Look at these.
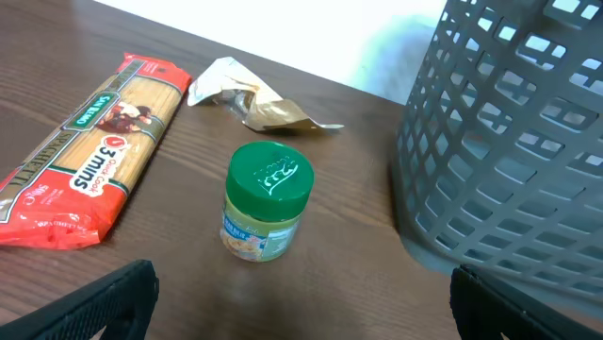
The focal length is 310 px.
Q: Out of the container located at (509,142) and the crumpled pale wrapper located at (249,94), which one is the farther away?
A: the crumpled pale wrapper
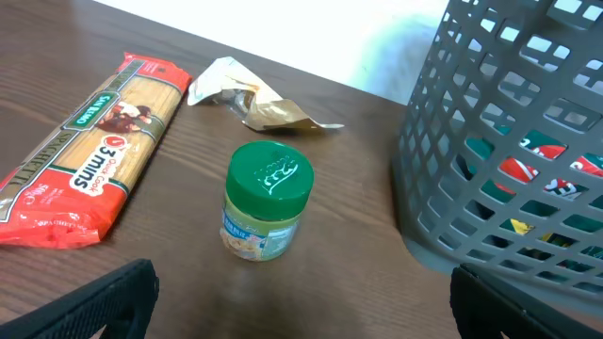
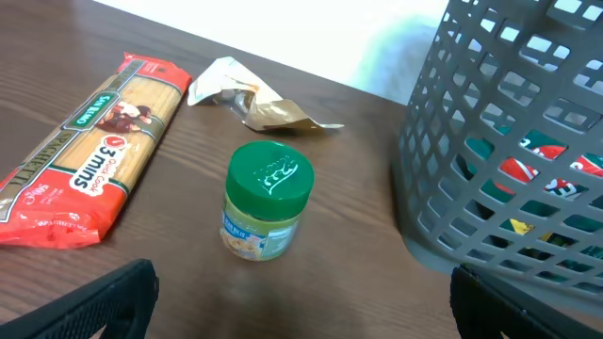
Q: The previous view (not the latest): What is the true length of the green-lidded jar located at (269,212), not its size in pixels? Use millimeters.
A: 101 mm
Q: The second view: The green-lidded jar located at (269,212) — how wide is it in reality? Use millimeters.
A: 59 mm
